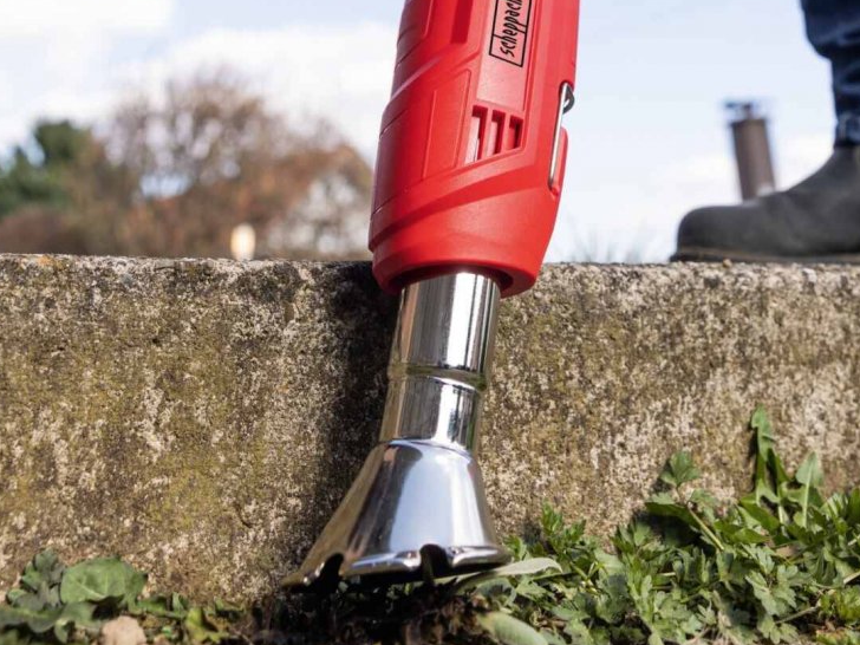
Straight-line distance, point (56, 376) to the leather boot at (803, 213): 0.45 meters.
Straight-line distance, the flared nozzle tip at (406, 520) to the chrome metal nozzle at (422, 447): 0.04 meters.
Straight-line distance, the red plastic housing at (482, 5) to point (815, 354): 0.26 meters.
